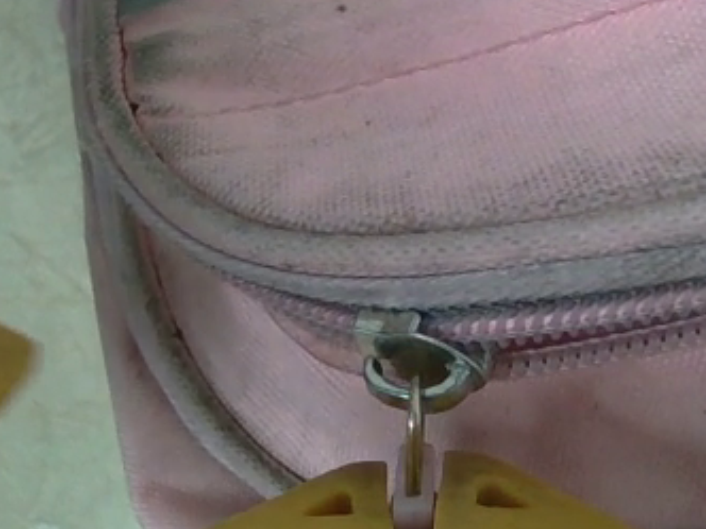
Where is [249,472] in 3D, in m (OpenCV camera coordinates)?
(-0.014, 0.028, 0.117)

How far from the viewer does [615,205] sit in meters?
0.082

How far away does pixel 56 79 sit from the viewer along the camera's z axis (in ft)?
0.961

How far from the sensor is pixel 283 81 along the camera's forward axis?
0.340 feet

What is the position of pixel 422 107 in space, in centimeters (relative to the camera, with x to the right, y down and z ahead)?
(0.8, -1.9, 9.7)

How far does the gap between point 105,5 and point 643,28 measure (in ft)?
0.233

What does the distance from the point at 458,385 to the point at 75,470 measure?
16.8cm

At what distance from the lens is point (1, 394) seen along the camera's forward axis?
0.098 metres

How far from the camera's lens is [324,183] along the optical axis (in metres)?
0.097

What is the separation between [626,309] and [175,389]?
70 mm

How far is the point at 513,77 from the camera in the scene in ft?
0.309

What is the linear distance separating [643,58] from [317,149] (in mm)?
39

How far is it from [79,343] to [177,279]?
0.424ft

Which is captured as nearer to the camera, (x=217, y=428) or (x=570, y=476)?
(x=570, y=476)

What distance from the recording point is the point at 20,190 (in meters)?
0.278

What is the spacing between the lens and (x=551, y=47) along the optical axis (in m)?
0.093

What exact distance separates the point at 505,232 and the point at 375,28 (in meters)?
0.033

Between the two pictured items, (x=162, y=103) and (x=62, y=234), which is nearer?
(x=162, y=103)

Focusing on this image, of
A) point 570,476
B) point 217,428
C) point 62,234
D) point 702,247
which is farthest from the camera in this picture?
point 62,234

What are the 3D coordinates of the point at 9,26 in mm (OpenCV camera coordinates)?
(-128, -89, 315)

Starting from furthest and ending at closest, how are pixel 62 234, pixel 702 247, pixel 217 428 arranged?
pixel 62 234
pixel 217 428
pixel 702 247

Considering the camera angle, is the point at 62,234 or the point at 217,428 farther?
the point at 62,234

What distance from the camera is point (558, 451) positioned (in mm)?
100
